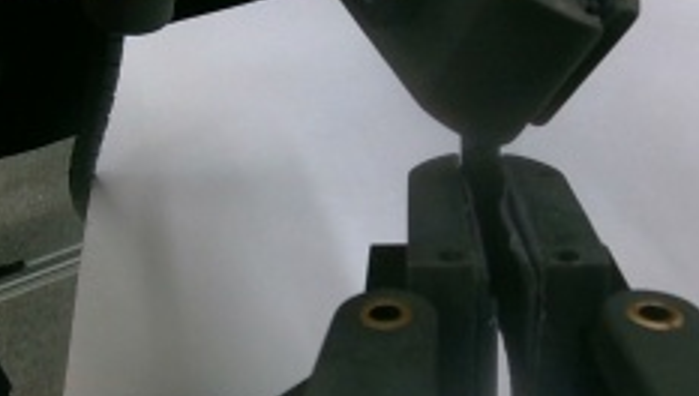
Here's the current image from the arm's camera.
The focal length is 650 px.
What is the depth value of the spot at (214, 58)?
40.7 centimeters
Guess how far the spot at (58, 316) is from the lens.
127.7 centimeters
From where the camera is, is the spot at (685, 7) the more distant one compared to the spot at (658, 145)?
yep
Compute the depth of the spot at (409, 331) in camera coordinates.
6.5 centimeters
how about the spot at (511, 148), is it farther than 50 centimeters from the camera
nope
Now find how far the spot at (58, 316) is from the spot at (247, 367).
117.4 centimeters
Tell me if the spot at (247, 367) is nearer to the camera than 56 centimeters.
yep
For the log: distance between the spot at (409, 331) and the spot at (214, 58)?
36.6 centimeters
